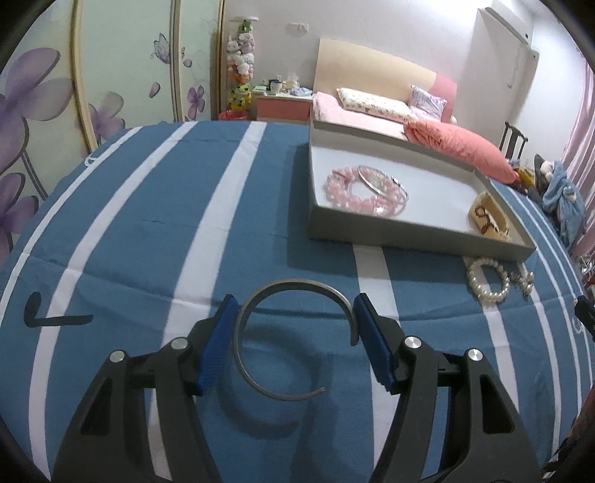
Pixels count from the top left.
[INFO] can see the grey tray: Y
[INFO] lens-to-point at 162,134 distance (millimetres): 313
[INFO] less depth (the point at 444,100 vs the point at 199,196): point at 199,196
